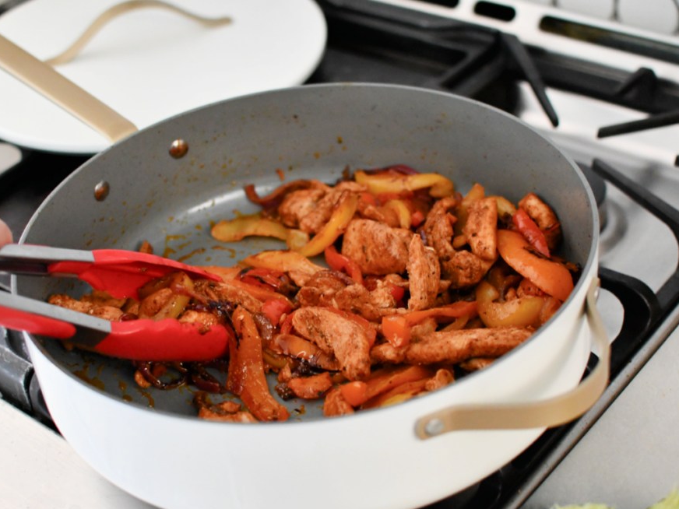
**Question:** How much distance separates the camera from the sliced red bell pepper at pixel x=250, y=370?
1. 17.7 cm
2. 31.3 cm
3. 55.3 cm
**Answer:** 3

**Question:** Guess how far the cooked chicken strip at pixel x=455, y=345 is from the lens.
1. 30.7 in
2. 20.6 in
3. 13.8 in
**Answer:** 2

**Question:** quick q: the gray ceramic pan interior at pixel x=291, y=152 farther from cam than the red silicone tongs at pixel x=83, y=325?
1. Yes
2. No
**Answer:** 1

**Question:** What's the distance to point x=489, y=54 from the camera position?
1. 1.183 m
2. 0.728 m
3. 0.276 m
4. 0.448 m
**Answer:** 2

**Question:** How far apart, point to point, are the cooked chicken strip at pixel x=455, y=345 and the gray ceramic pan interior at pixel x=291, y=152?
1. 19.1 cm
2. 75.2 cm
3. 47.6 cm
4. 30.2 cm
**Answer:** 1

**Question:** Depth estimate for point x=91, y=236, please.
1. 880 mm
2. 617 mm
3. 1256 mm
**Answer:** 2

